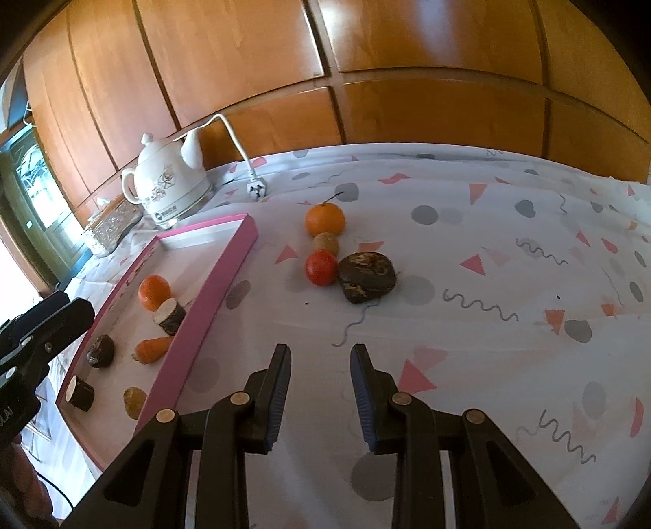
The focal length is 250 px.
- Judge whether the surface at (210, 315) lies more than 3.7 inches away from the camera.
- Yes.
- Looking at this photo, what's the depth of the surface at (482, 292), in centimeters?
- 17.1 centimeters.
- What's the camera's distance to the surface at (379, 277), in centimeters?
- 18.1 centimeters.
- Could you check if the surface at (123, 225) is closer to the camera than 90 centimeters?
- Yes.
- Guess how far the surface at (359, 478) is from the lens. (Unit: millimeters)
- 104 millimeters.
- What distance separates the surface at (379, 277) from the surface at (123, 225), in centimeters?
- 67.4 centimeters.
